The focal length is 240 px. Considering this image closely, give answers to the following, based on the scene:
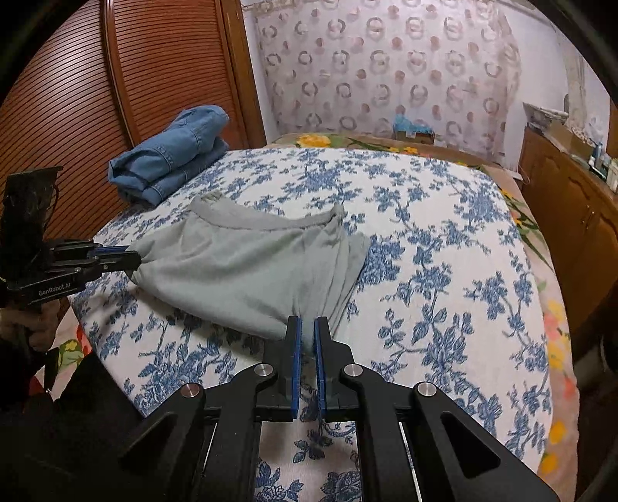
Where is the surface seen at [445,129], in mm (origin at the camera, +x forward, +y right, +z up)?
(1455, 1113, 1072)

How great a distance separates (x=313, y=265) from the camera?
18.0 cm

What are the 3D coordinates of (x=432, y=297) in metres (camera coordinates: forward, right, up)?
(0.166, 0.097, -0.026)

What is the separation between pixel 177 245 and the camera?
20.6 centimetres

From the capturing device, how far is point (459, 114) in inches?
51.25

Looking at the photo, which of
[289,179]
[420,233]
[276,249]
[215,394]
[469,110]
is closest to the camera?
[215,394]

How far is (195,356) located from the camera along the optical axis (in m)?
0.155

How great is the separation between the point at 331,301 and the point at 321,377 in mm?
81

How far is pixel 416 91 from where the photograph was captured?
1.369 m

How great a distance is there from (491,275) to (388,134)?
197.6 centimetres

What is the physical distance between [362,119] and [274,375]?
2139mm

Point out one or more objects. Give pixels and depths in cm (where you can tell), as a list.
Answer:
- brown slatted wardrobe (97, 97)
- blue-flowered cover (444, 270): 18.2 cm

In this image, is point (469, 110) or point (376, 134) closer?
point (469, 110)

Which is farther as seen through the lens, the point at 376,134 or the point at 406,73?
the point at 376,134

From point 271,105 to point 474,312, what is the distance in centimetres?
243.7

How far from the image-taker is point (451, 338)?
0.139 m

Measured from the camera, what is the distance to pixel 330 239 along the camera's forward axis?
202 millimetres

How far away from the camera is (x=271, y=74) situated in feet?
5.560
